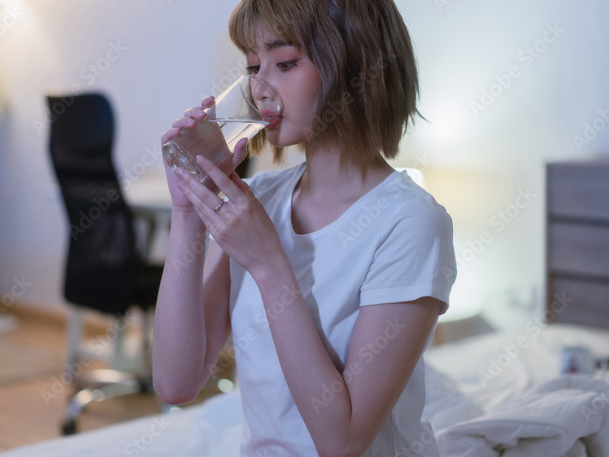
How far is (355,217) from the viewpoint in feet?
3.41

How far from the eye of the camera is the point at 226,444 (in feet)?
5.03

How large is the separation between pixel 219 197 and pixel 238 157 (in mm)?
63

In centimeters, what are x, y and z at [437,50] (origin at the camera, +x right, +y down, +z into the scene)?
(49, -65, 288)

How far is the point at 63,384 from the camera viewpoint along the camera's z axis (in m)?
3.37

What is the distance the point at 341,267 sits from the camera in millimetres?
1024

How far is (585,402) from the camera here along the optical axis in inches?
49.9

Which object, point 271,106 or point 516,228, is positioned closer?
point 271,106

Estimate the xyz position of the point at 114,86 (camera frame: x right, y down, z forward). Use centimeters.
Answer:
(-96, -72, 396)

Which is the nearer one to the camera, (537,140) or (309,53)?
(309,53)

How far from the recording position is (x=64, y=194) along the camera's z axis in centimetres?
282

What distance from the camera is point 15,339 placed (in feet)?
13.2

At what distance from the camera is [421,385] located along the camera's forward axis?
1.08 m

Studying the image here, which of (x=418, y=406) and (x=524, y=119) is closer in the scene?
(x=418, y=406)

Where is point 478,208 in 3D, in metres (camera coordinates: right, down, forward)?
(0.64, -0.07, 2.92)

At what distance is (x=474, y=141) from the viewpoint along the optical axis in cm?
289

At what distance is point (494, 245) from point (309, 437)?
2.02 m

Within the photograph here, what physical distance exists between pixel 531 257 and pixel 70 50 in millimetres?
2639

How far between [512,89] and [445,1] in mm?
405

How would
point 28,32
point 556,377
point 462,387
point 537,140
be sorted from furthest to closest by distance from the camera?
point 28,32 > point 537,140 > point 462,387 > point 556,377

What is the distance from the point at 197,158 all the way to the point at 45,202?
3.64 m

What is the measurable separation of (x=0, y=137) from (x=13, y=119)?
18 centimetres

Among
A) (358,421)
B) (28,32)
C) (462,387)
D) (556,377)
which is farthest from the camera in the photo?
(28,32)
